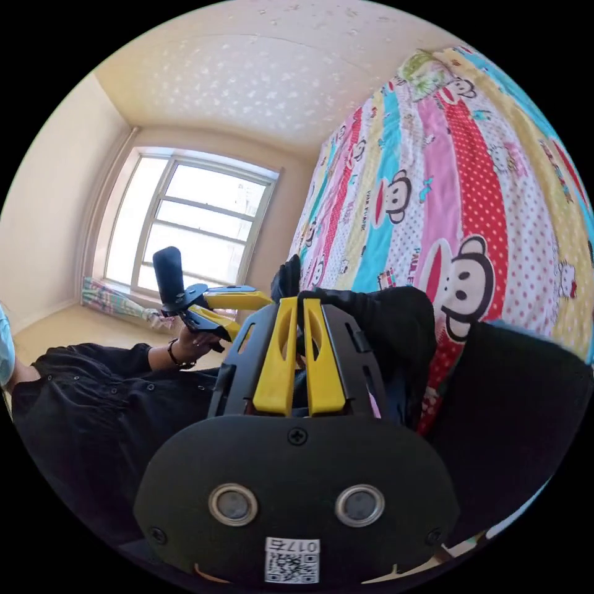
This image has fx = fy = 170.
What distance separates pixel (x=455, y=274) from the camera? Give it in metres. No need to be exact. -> Roughly 0.25 m.
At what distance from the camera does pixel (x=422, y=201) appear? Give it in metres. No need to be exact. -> Roughly 0.34 m.
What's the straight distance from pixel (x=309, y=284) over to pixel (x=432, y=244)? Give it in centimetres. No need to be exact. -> Roughly 78 cm.
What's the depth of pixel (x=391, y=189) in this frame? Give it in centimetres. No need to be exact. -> Roughly 46 cm.
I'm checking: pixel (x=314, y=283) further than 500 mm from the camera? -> Yes.
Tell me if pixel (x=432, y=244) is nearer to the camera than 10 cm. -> No.
